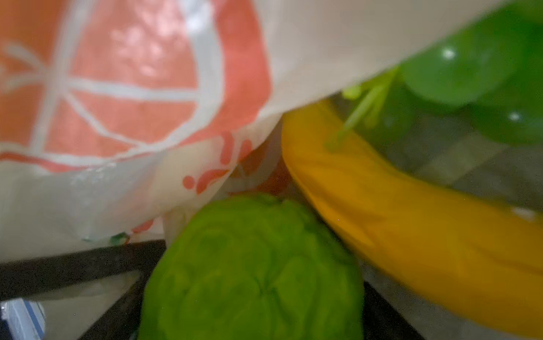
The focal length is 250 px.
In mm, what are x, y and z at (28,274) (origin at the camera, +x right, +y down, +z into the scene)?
(-77, 31, 76)

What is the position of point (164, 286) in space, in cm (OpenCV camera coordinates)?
(-3.2, 3.2, 7.3)

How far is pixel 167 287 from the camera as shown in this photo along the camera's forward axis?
7.3cm

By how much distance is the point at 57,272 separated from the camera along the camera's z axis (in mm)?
82

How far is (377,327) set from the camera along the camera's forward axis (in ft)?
0.27

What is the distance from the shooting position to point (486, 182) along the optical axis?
8.1 centimetres

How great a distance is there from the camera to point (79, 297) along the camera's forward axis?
9.3 centimetres

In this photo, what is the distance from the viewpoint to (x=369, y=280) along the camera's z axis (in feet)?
0.33

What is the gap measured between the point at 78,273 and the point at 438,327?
0.415 feet

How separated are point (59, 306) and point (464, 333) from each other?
0.464ft

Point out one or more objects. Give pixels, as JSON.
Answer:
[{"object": "green bumpy fruit", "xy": [251, 285]}, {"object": "banana", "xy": [452, 242]}]

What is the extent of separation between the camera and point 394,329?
75 mm

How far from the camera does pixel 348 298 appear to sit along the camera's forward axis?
0.251 feet
